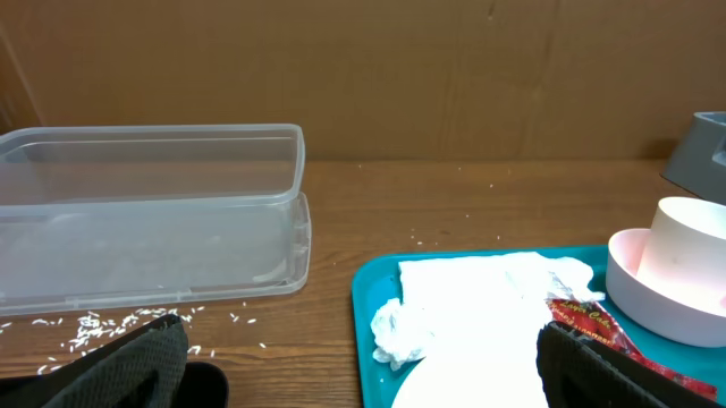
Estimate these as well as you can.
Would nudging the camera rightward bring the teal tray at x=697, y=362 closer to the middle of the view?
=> yes
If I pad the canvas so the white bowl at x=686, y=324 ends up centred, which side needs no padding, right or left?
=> left
